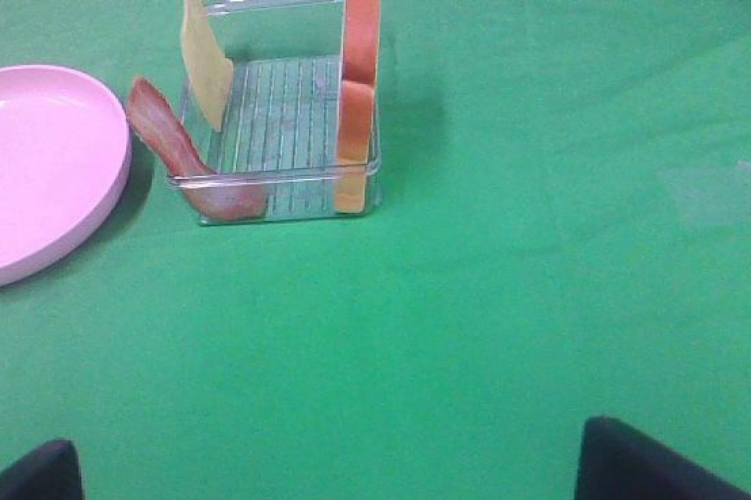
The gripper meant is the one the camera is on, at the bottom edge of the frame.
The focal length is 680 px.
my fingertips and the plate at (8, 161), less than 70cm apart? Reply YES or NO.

YES.

